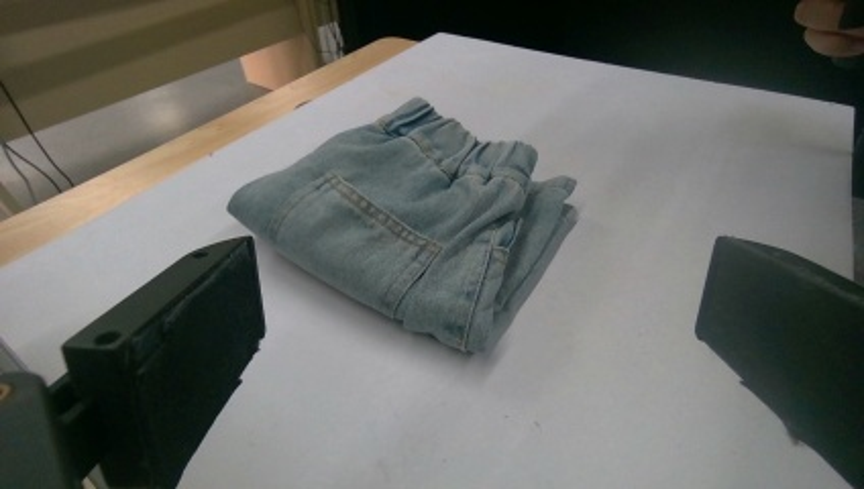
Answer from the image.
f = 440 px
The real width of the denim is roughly 17.3 cm.
